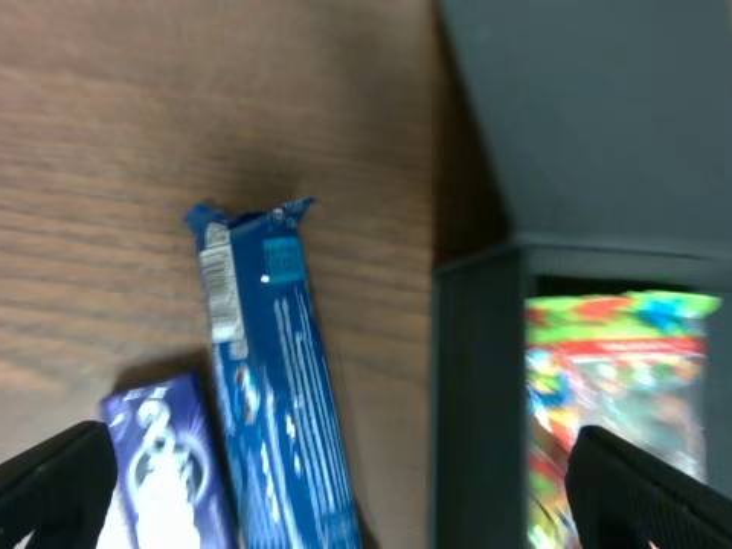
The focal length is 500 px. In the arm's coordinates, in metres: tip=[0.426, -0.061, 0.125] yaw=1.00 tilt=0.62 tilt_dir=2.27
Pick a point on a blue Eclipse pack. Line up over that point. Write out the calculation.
Blue Eclipse pack: at (284, 447)
Spot straight below the gripper: (283, 396)
Offset right in the image: about 0.000 m
Offset up in the image: about -0.019 m
Image right, in the arm's axes = (cos(yaw), sin(yaw)) = (cos(1.00), sin(1.00)) = (0.540, 0.841)
Image up, in the arm's axes = (-sin(yaw), cos(yaw)) = (-0.841, 0.540)
Move = offset right * image right + offset up * image up = 0.000 * (0.540, 0.841) + (-0.019) * (-0.841, 0.540) = (0.016, -0.010) m
New position = tip + move = (0.426, -0.061) + (0.016, -0.010) = (0.442, -0.071) m
Distance to move = sqrt(0.016^2 + (-0.010)^2) = 0.019 m
Lined up before moving (within 0.02 m)? 0.019 < 0.02, so yes
